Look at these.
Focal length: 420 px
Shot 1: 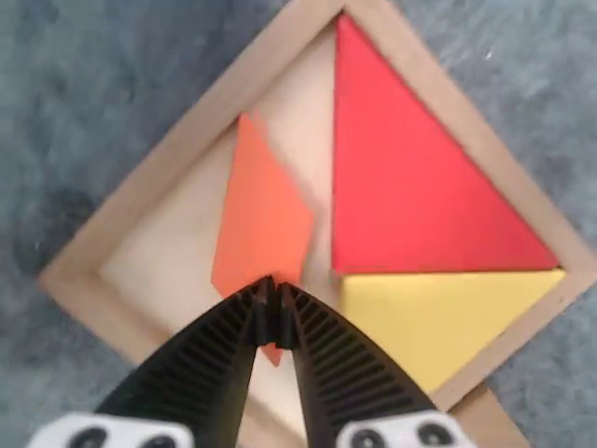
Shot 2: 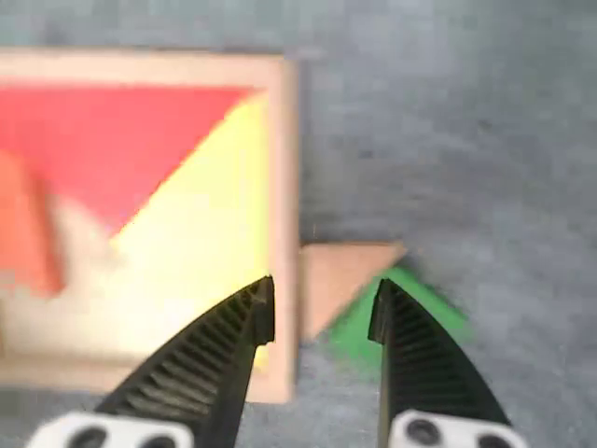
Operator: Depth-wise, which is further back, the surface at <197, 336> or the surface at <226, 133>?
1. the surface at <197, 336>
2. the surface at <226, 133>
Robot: 2
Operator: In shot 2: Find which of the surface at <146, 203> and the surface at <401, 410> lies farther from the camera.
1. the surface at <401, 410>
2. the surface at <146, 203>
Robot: 2
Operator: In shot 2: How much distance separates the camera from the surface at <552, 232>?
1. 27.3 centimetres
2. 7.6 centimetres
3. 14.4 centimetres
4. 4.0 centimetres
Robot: 3
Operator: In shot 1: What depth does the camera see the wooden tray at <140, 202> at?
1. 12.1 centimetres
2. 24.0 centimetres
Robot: 1
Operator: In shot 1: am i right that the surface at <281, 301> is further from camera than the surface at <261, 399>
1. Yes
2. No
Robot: 2
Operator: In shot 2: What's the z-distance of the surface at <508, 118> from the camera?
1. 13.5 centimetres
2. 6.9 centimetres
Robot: 1
